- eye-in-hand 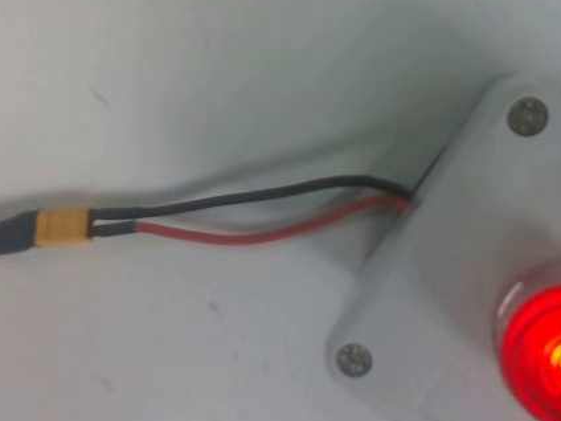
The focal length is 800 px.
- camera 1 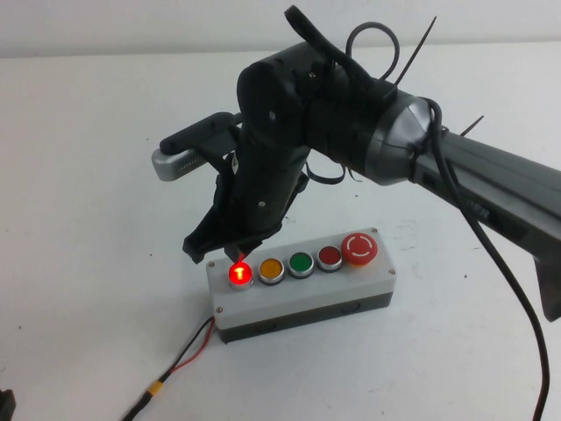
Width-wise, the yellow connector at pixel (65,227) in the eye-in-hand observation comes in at 1 cm.
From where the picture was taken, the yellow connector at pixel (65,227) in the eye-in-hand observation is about 23 cm away.
